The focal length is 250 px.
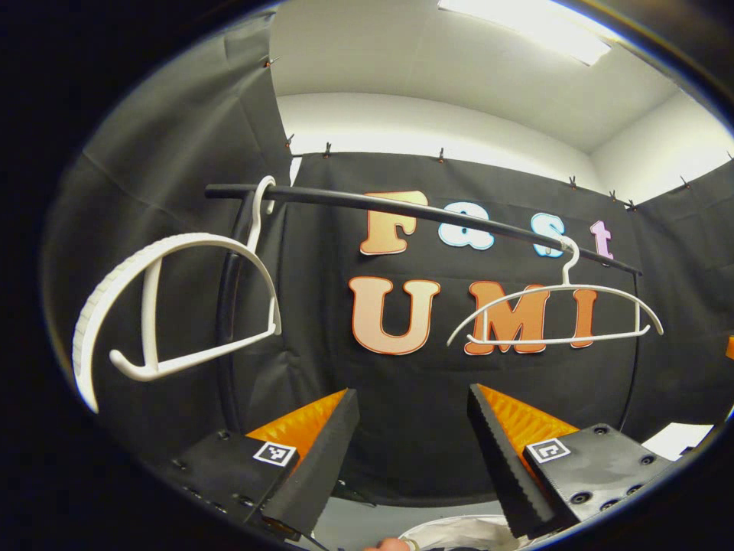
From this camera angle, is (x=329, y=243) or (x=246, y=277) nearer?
(x=246, y=277)

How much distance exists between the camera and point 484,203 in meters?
0.91

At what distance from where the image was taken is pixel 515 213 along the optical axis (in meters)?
0.87

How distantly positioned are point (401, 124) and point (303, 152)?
0.84 metres

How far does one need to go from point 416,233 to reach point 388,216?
137 mm

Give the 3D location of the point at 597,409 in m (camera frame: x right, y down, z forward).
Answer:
(0.993, 0.706, 0.553)

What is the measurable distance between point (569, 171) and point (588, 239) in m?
1.24

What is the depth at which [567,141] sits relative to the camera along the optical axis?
56.56 inches

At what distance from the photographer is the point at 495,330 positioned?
0.78 meters

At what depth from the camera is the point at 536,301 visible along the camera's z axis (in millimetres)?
758

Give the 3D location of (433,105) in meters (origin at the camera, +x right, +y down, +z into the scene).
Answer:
(0.453, -1.600, 1.497)

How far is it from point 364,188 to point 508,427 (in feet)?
3.43

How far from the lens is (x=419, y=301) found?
0.86 m

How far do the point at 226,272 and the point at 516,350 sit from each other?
92.0cm

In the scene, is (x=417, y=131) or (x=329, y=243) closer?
(x=329, y=243)

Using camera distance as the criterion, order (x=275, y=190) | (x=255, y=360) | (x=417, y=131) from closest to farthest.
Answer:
(x=275, y=190) → (x=255, y=360) → (x=417, y=131)

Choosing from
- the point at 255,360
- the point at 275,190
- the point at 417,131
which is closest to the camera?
the point at 275,190

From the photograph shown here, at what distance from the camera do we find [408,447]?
2.471ft

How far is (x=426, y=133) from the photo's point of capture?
144.1cm

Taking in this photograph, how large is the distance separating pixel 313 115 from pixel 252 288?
1.66 meters

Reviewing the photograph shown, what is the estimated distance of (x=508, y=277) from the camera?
814 mm

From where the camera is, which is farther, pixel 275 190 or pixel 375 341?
pixel 375 341

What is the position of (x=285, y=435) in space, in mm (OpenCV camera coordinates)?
(-44, 85, 89)
